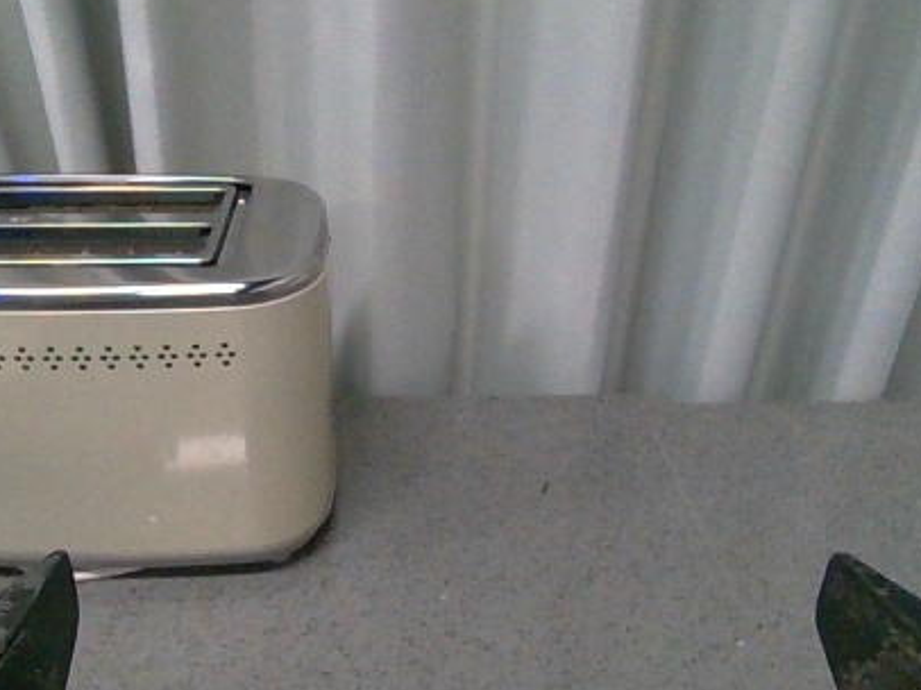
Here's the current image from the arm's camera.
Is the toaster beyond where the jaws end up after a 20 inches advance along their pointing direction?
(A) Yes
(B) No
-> B
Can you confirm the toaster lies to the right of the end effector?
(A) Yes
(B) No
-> B
